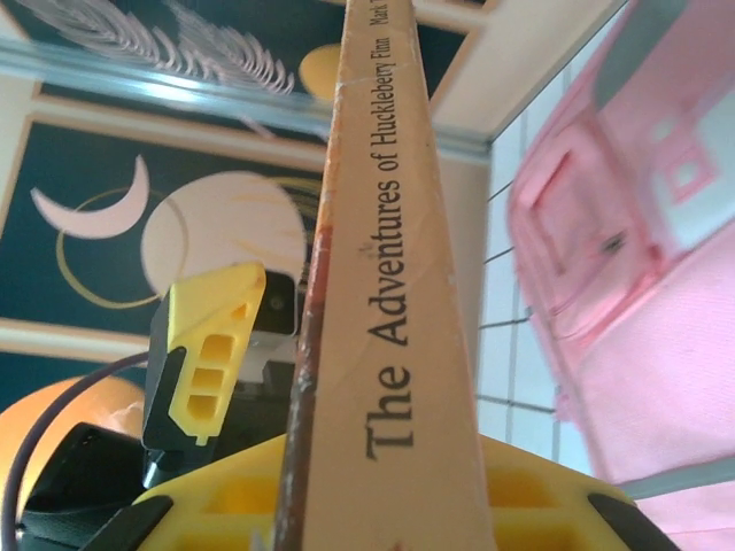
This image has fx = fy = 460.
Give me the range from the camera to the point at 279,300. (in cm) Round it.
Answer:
Depth: 27 centimetres.
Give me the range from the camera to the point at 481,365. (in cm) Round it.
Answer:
Depth: 65 centimetres.
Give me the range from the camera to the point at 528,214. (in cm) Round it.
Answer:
Depth: 41 centimetres.
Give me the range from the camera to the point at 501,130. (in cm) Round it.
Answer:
Depth: 71 centimetres.
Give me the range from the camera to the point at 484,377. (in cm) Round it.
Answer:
Depth: 64 centimetres.
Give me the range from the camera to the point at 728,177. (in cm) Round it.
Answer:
Depth: 21 centimetres.
